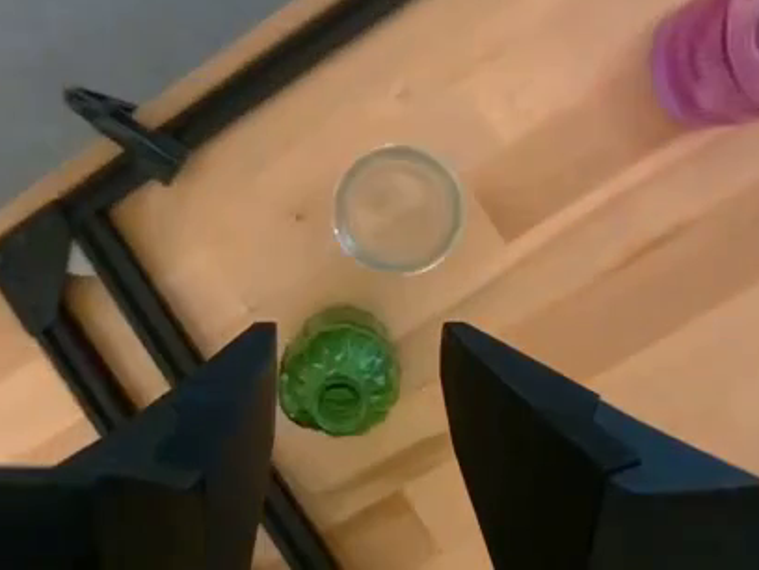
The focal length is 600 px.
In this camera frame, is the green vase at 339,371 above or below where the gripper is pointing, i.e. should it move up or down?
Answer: In the wrist camera frame, the gripper points at the green vase at 339,371 by going down.
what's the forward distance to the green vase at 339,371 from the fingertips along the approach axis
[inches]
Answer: In the gripper's forward direction, the gap from the tips to the green vase at 339,371 measures 6.4 inches.
